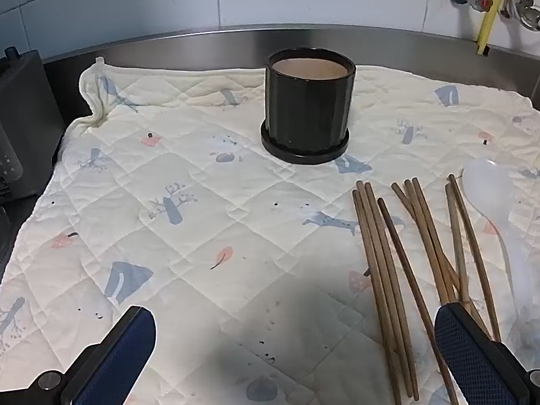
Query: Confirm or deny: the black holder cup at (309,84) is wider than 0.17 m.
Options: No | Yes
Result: No
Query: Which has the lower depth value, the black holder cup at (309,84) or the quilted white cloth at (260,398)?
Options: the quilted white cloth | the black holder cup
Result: the quilted white cloth
